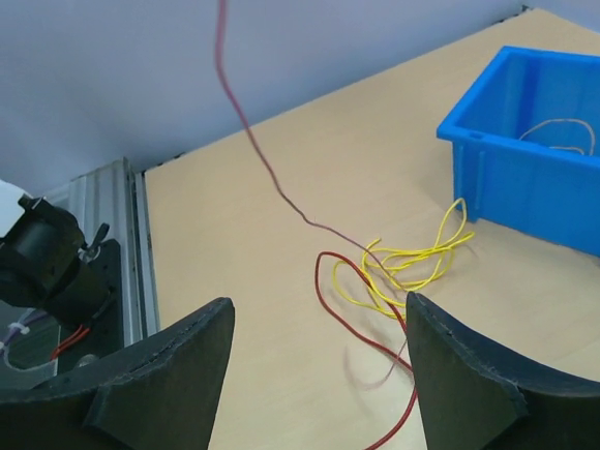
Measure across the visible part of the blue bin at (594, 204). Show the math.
Real span ≈ 18.1 cm
Edges: (545, 239), (565, 54)
Span in pixels = √((565 - 545)² + (239 - 54)²) = 186 px
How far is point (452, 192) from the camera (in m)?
0.47
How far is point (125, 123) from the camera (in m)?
0.62
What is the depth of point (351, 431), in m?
0.33
